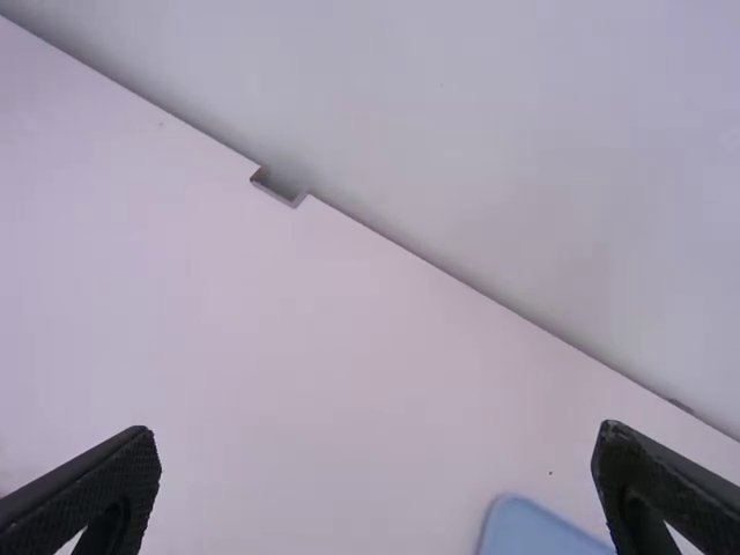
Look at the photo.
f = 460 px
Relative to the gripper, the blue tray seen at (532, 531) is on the right.
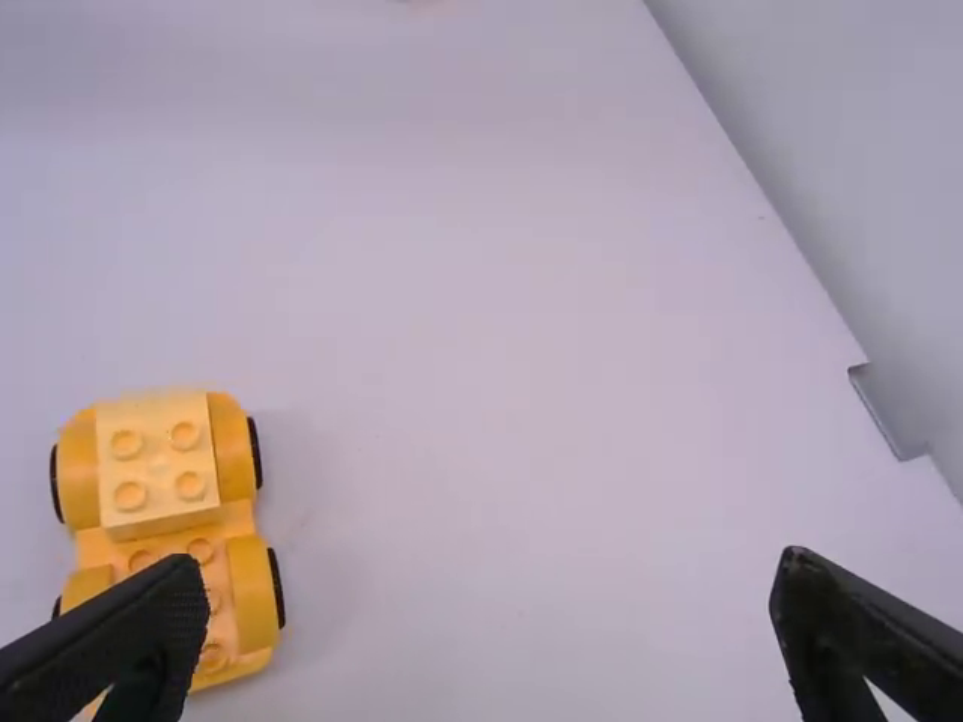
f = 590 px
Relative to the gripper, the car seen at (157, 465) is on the left.
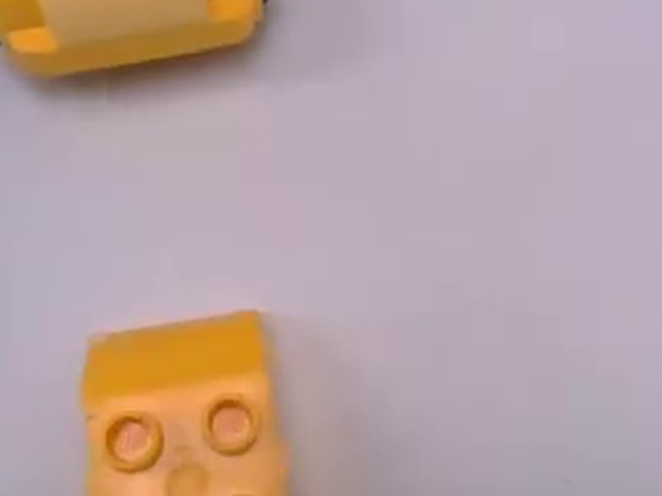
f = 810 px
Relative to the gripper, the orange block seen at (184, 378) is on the left.
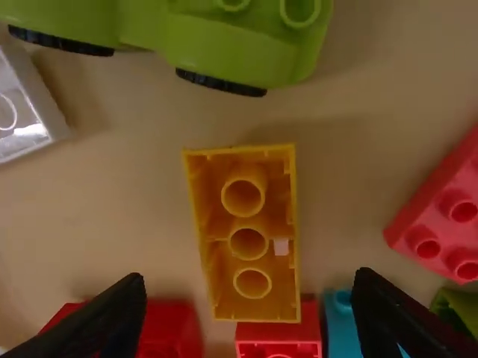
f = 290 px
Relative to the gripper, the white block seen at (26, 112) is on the left.
